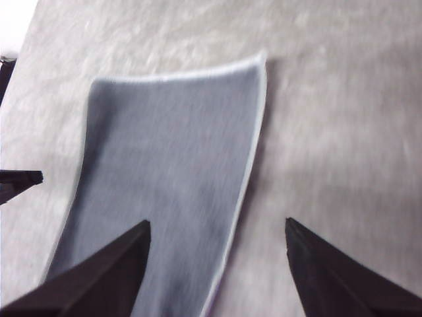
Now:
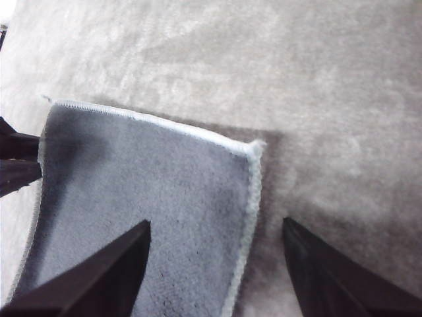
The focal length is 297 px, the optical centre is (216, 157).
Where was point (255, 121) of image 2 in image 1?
[258, 56]
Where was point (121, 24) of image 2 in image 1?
[143, 21]
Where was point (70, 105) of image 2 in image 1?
[107, 81]
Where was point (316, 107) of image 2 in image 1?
[298, 37]
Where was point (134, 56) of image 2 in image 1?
[156, 40]
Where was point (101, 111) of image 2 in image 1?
[134, 81]
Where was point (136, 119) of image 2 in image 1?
[165, 79]
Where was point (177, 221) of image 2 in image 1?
[204, 137]
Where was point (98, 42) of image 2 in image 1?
[122, 38]
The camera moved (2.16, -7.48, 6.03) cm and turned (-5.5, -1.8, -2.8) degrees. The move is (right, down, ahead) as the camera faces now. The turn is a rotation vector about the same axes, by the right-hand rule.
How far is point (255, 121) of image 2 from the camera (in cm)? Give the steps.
Match in image 1: (258, 56)
Lens distortion: small
Without the rotation = (258, 56) rotated by (5.5, 1.8, 2.8) degrees = (275, 25)
Parallax in y = 25 − 121 = -96 px
Pixels from centre = 25 − 157 = -132 px
Depth = (focal length × move down − pixels from centre × move ahead) / parallax = (297 × (-7.48) − (-132) × 6.03) / (-96) = (-2221.56 − (-795.96)) / (-96) = -1425.6 / (-96) = 14.8 cm
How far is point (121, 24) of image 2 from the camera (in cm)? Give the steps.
Match in image 1: (143, 21)
Lens distortion: small
Without the rotation = (143, 21) rotated by (5.5, 1.8, 2.8) degrees = (157, -17)
Parallax in y = -17 − 24 = -41 px
Pixels from centre = -17 − 157 = -174 px
Depth = (focal length × move down − pixels from centre × move ahead) / parallax = (297 × (-7.48) − (-174) × 6.03) / (-41) = (-2221.56 − (-1049.22)) / (-41) = -1172.34 / (-41) = 28.6 cm
